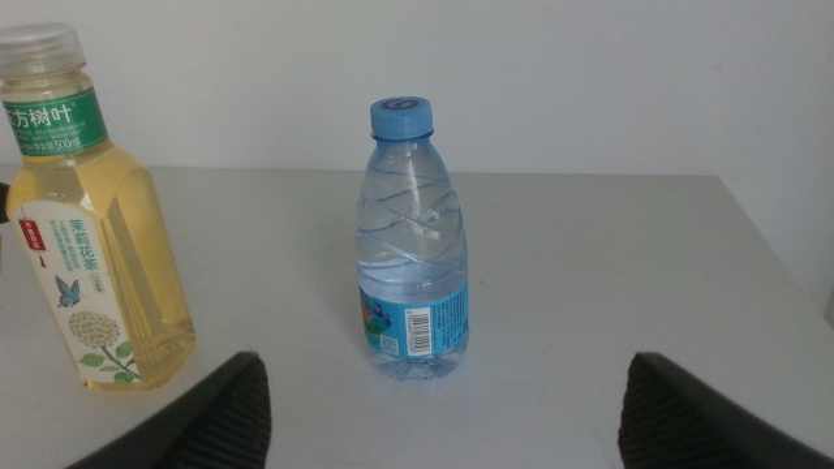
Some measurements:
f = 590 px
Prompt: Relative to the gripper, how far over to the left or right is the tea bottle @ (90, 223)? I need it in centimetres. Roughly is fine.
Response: 17 centimetres left

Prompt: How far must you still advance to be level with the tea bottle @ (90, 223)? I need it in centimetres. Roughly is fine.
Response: 18 centimetres

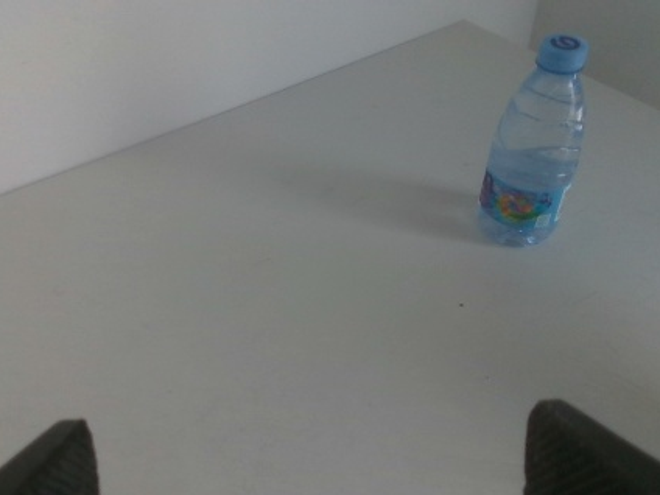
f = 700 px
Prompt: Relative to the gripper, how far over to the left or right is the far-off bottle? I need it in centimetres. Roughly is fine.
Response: 17 centimetres right

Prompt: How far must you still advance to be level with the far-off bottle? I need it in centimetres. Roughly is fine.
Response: 41 centimetres

